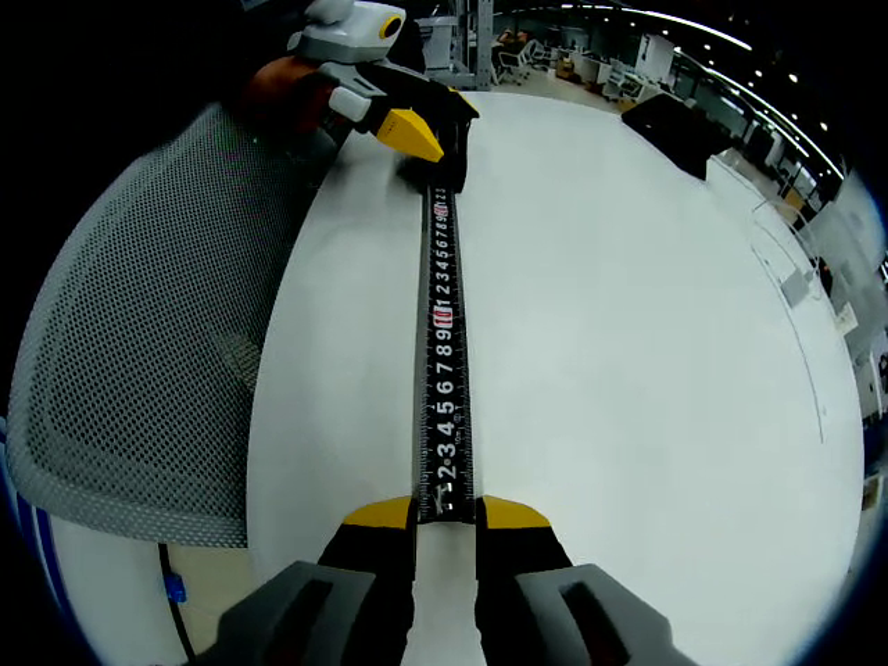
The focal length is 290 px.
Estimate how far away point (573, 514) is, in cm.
12.3
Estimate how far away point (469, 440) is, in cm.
12.1
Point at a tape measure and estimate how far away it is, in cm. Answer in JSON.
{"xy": [446, 486], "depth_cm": 11.0}
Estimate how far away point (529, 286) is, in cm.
18.0
